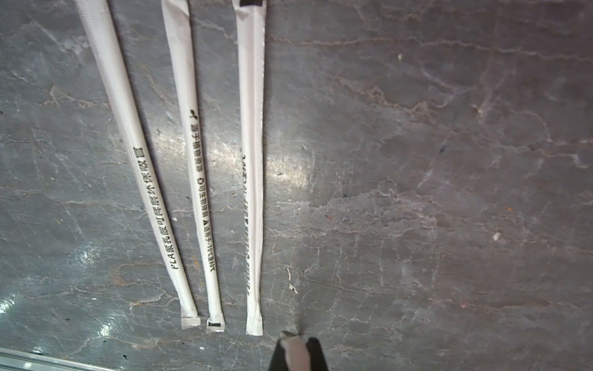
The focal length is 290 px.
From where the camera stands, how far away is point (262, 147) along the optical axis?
0.15 m

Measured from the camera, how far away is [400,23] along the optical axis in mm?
122

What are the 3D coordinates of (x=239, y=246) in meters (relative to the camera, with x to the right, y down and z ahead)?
(-0.039, 0.039, 0.197)

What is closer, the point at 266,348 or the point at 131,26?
the point at 131,26

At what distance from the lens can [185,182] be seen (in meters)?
0.17

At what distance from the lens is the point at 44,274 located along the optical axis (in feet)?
0.77

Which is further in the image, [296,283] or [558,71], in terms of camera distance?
[296,283]

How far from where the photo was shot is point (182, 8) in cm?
12.5

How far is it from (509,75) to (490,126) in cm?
2.2

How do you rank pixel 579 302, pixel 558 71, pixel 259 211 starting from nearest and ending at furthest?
pixel 558 71, pixel 259 211, pixel 579 302

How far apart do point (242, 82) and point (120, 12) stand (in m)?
0.06

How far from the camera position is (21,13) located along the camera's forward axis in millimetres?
134

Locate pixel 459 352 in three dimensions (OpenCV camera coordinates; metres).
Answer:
(0.140, 0.134, 0.241)

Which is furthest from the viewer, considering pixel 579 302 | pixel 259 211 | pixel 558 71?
pixel 579 302

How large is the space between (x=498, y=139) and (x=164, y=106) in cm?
17.0

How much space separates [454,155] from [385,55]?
0.06 m

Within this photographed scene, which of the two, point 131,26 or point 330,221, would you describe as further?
point 330,221

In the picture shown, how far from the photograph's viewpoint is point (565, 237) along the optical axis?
17.0 centimetres

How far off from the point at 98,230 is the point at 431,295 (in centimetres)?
24.0

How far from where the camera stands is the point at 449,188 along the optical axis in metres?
0.16

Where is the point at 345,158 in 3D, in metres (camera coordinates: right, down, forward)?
(0.027, -0.013, 0.156)

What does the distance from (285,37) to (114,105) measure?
0.305 feet

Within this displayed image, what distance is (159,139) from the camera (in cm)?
16.0
